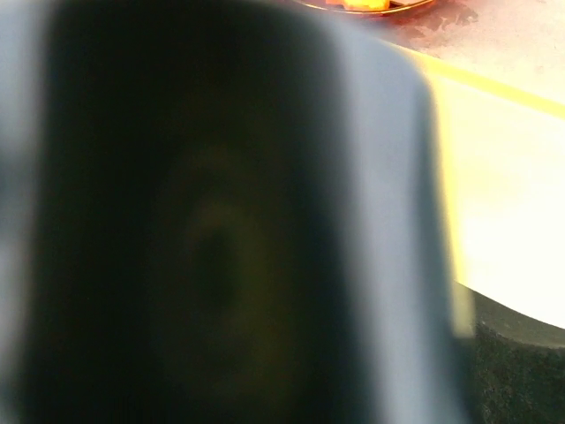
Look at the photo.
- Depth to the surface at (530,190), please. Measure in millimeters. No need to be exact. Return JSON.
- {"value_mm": 248}
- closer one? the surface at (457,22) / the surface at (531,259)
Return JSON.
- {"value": "surface at (531,259)"}
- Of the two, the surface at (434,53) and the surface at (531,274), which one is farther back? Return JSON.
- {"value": "surface at (434,53)"}
